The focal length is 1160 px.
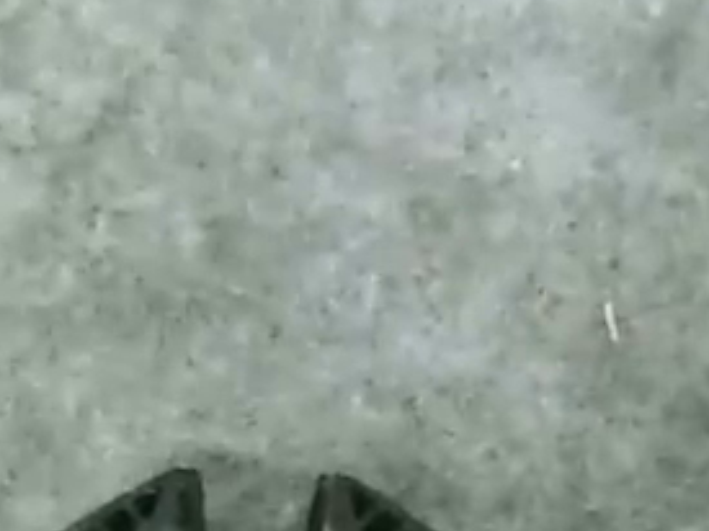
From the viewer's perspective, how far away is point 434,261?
4.95 inches

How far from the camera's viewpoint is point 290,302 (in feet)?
0.41

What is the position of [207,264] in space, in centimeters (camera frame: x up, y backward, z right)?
(0.0, -12.2, -1.6)

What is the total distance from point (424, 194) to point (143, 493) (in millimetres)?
43

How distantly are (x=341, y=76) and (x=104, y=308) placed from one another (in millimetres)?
35

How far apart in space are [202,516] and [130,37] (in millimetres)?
50

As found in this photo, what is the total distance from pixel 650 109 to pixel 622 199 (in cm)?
1.0

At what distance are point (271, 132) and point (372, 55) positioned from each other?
0.01 meters

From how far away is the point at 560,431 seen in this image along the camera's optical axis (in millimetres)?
128

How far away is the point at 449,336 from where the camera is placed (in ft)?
0.41

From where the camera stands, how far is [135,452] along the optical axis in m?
0.12

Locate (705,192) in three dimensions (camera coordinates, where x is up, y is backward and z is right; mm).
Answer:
(8, -130, 38)

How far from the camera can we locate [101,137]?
12.1 cm

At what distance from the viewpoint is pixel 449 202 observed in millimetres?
126

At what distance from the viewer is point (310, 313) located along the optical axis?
12.4cm

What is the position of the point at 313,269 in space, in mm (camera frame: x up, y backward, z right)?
(0, -124, -4)

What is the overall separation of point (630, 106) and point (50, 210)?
0.207 ft

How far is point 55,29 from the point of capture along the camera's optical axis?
0.12m
